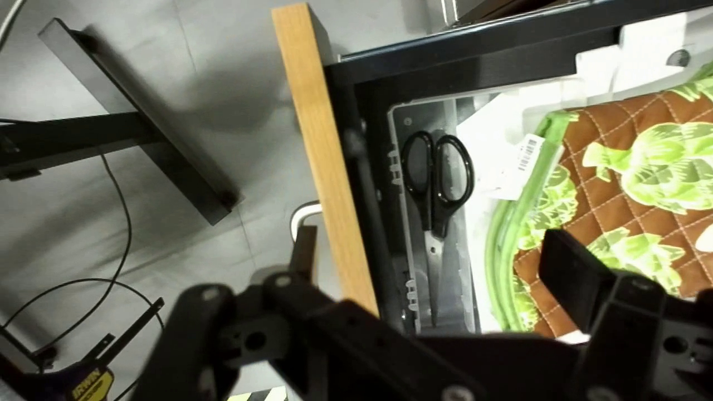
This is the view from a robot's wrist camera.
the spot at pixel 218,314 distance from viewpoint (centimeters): 10
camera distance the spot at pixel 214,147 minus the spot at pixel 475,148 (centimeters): 79
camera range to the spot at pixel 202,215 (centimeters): 105
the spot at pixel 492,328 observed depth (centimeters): 34
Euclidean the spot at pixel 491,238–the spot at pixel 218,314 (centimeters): 22
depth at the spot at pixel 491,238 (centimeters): 28
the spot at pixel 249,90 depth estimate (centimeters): 105
